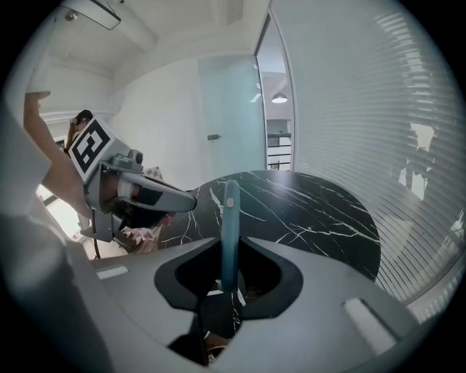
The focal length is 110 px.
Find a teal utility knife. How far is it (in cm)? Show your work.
Position in the image: (229, 225)
Edge pixels: (220, 236), (239, 236)
Apparent span = 239 - 220 = 19 px
True span ≈ 1.7 cm
Depth = focal length * true span / apparent span = 110 * 1.7 / 19 = 9.8 cm
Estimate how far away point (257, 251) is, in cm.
7.4
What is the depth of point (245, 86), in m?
1.393
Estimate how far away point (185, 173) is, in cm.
189.5
